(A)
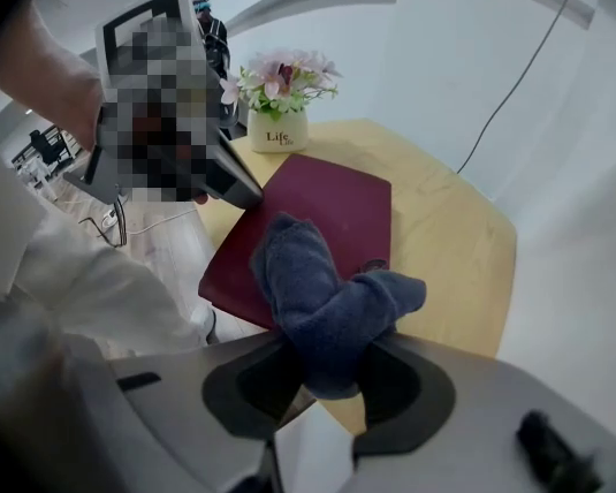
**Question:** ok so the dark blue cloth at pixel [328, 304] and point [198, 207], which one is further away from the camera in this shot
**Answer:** Point [198, 207]

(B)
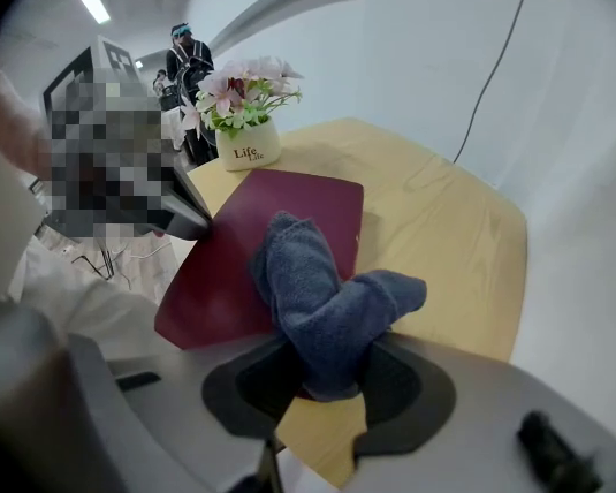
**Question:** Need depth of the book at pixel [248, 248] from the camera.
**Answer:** Around 16.1 cm

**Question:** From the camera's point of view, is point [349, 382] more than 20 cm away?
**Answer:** Nope

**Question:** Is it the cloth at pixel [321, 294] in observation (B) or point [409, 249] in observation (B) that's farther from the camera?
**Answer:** Point [409, 249] in observation (B)

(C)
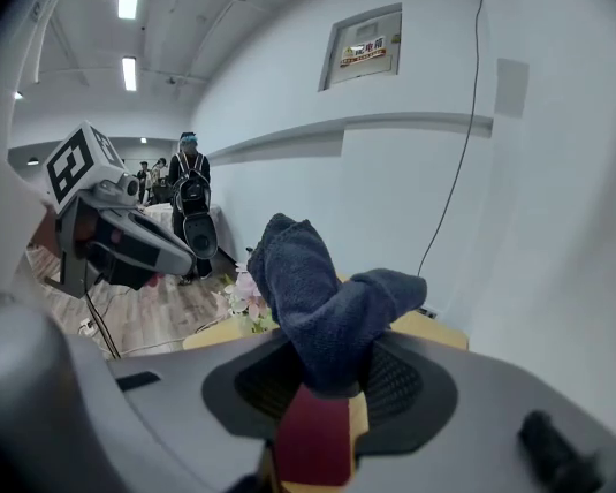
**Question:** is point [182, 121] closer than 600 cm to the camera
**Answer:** Yep

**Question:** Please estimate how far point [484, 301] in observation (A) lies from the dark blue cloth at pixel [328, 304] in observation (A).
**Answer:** Around 28.0 cm

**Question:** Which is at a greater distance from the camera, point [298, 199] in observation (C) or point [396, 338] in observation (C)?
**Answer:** Point [298, 199] in observation (C)

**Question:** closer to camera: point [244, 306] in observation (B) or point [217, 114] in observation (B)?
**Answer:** Point [244, 306] in observation (B)

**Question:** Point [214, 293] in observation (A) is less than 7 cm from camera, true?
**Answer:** Nope

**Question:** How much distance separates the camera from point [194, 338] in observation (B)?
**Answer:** Around 11.6 cm

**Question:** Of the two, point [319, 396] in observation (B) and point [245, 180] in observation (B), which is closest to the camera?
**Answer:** Point [319, 396] in observation (B)

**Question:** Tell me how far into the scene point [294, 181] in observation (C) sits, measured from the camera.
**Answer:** Around 126.9 cm

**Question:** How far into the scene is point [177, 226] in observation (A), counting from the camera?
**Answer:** Around 112.5 cm

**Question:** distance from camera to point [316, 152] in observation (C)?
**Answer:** Around 108.7 cm

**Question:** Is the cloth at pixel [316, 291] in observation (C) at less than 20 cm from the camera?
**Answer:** Yep

